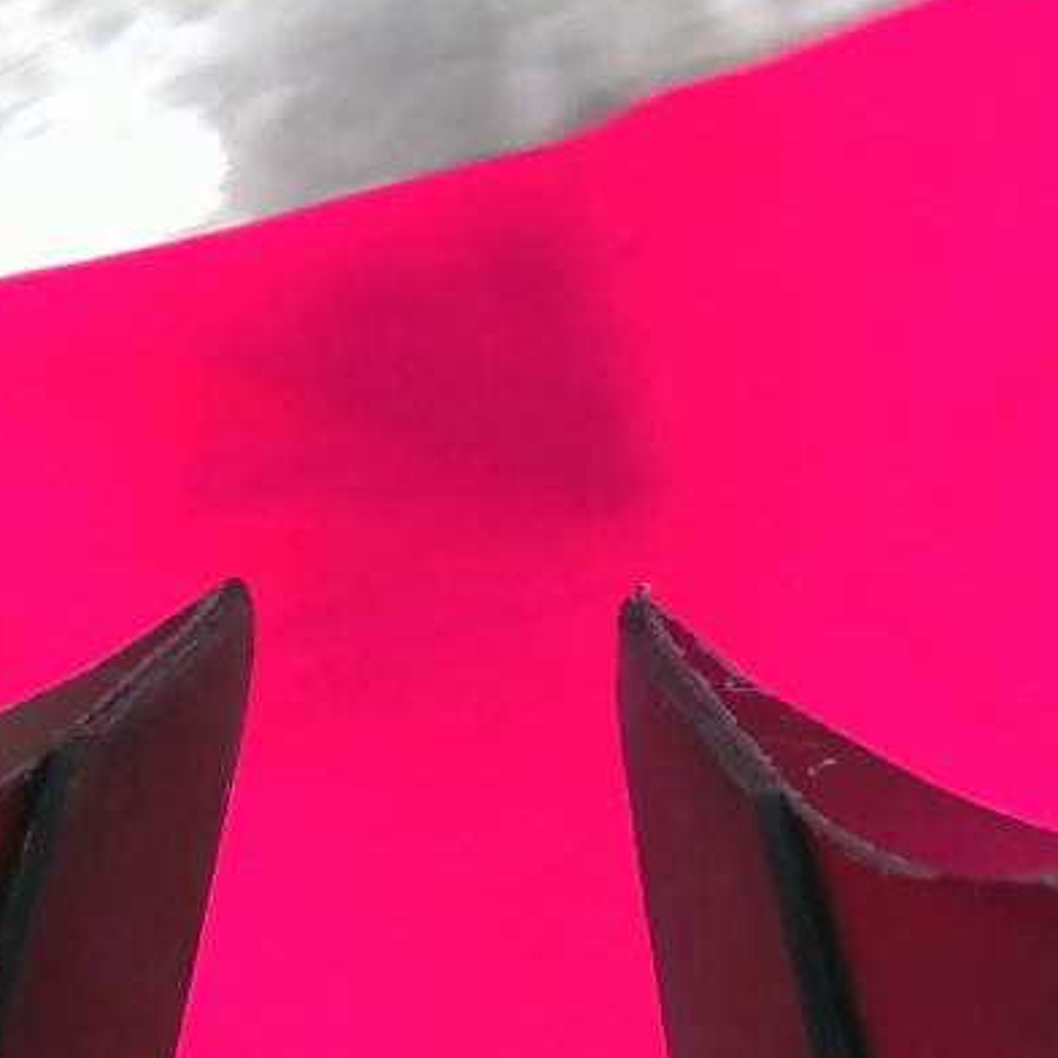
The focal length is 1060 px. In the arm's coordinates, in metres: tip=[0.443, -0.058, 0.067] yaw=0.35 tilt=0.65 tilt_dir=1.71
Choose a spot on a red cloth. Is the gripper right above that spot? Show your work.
Red cloth: pixel (913, 349)
Where the gripper would land: (405, 530)
Offset right in the picture ~ 0.096 m
Offset up in the picture ~ 0.032 m
Picture right, in the arm's axes = (cos(yaw), sin(yaw)) = (cos(0.35), sin(0.35)) = (0.939, 0.343)
Picture up, in the arm's axes = (-sin(yaw), cos(yaw)) = (-0.343, 0.939)
Move = offset right * picture right + offset up * picture up = 0.096 * (0.939, 0.343) + 0.032 * (-0.343, 0.939) = (0.079, 0.063) m
Goal = tip + move = (0.443, -0.058) + (0.079, 0.063) = (0.522, 0.005) m
Distance to move = sqrt(0.079**2 + 0.063**2) = 0.101 m
Lined up (within 0.02 m)? 0.101 >= 0.02, so no
